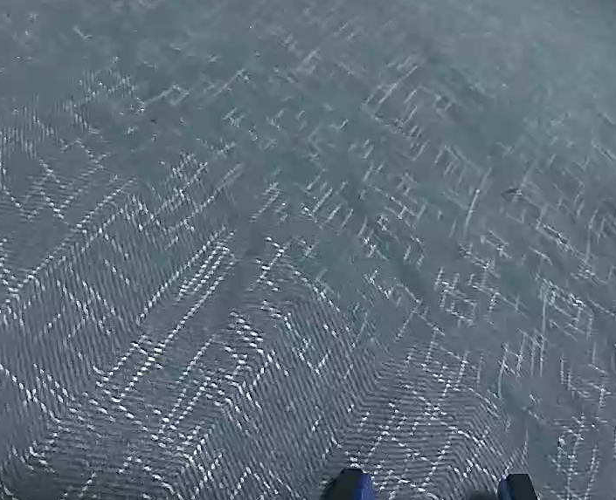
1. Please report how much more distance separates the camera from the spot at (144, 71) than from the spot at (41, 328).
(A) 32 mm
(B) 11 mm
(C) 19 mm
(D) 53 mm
(D) 53 mm
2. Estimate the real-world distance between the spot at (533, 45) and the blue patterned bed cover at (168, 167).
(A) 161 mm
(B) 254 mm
(B) 254 mm
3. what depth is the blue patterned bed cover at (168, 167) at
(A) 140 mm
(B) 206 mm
(A) 140 mm
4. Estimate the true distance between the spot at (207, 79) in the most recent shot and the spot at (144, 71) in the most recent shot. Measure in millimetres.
21 mm.
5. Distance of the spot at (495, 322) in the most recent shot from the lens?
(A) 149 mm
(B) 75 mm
(A) 149 mm
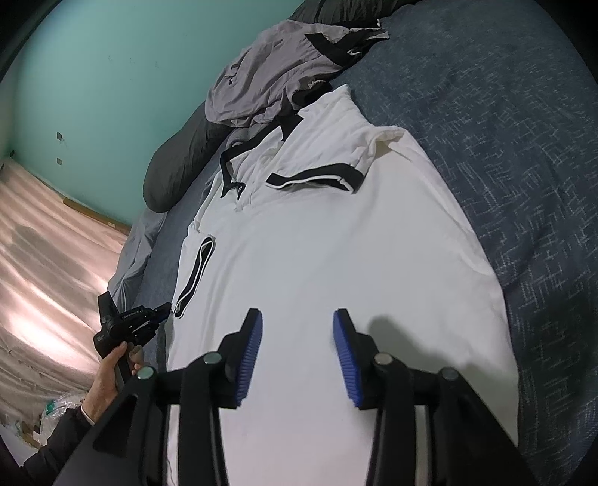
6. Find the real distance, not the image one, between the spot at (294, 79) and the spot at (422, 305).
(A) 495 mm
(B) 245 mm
(A) 495 mm
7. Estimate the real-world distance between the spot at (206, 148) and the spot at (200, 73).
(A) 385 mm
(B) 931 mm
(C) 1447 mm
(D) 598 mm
(A) 385 mm
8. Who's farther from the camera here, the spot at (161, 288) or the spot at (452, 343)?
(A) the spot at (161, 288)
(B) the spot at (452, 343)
(A) the spot at (161, 288)
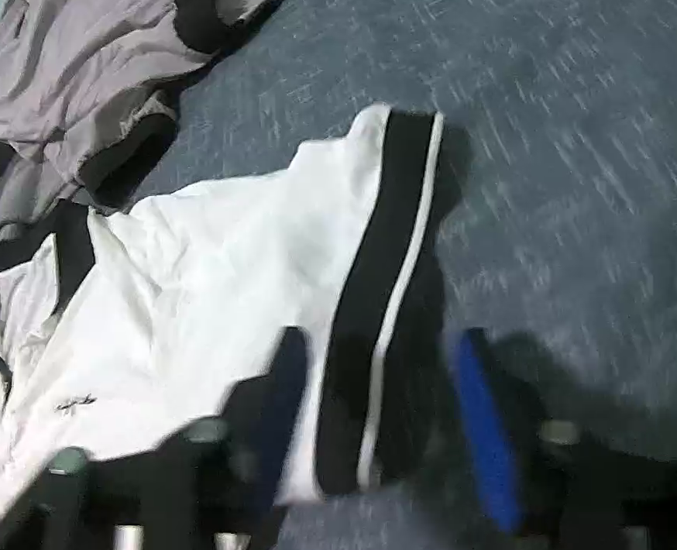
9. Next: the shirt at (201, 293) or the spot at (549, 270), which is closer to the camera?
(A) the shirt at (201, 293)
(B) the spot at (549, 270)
(B) the spot at (549, 270)
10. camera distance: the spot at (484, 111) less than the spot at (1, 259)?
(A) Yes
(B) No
(A) Yes
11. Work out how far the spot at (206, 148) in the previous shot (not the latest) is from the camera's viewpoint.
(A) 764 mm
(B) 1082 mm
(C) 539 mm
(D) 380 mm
(A) 764 mm
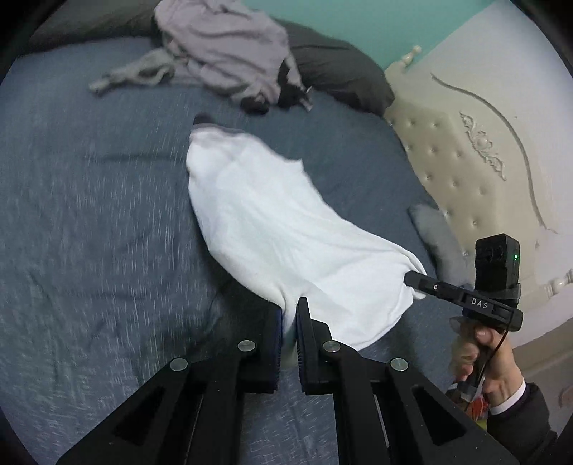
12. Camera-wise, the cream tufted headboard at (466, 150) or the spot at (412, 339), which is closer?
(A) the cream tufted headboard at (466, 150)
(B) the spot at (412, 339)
(B) the spot at (412, 339)
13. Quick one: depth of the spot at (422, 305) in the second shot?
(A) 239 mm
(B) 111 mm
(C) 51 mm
(B) 111 mm
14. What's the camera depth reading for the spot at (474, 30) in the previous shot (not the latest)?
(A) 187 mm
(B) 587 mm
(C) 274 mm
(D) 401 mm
(A) 187 mm
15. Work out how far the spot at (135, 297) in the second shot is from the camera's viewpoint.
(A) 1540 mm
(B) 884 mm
(B) 884 mm
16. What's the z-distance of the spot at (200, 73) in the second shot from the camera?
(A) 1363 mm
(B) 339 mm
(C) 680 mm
(C) 680 mm
